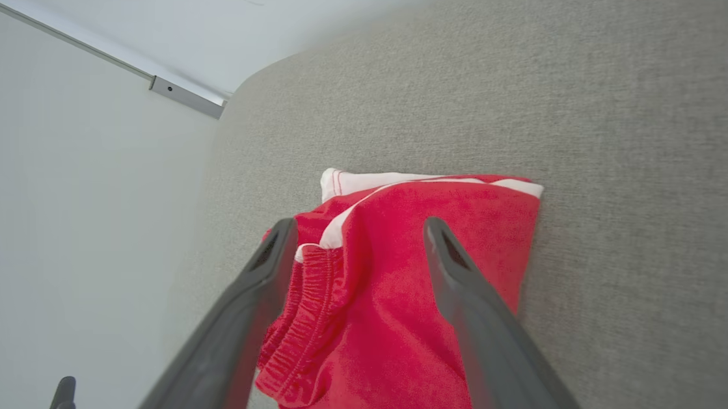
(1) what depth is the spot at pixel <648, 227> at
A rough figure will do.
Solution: Around 12 cm.
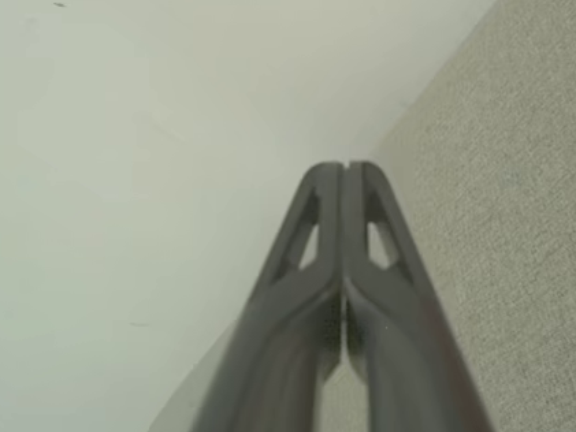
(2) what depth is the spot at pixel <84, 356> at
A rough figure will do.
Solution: Around 93 cm.
